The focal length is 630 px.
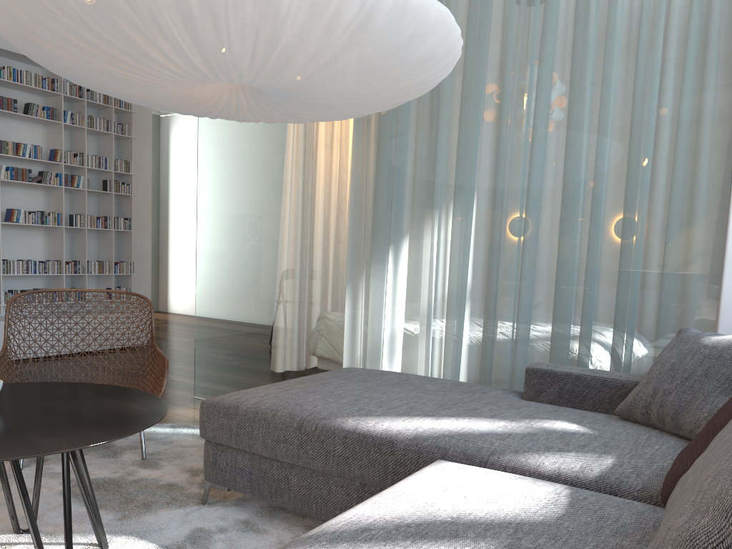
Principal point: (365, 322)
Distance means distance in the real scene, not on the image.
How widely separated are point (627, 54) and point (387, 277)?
1416mm

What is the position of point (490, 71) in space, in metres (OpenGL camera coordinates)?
(0.55, 1.12, -2.81)

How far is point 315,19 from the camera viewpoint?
1.55 meters

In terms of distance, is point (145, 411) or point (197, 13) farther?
point (145, 411)

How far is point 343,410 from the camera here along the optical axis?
211cm

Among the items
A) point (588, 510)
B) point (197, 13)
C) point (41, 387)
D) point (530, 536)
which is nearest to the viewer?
point (530, 536)

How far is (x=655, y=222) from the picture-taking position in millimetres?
2488

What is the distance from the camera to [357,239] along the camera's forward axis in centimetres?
326

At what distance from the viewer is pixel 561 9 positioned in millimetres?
2629

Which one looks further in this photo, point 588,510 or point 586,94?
point 586,94

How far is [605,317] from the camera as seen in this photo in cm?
262

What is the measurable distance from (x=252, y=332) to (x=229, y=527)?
169 centimetres

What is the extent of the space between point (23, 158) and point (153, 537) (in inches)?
159

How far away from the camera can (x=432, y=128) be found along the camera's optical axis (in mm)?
2990

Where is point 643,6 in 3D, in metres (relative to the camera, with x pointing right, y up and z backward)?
(1.08, 1.23, -2.46)

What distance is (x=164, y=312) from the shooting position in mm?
9096

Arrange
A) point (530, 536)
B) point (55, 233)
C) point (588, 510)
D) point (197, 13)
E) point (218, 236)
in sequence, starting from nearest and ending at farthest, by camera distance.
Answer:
point (530, 536), point (588, 510), point (197, 13), point (218, 236), point (55, 233)

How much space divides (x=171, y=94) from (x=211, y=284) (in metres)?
1.90

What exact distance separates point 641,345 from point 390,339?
3.87 feet

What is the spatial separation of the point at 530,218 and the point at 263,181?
1.58 m

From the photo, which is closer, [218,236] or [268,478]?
[268,478]

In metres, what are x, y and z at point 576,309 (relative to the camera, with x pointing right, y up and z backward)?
(0.89, 0.05, -2.68)

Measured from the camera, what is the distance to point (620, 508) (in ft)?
4.45
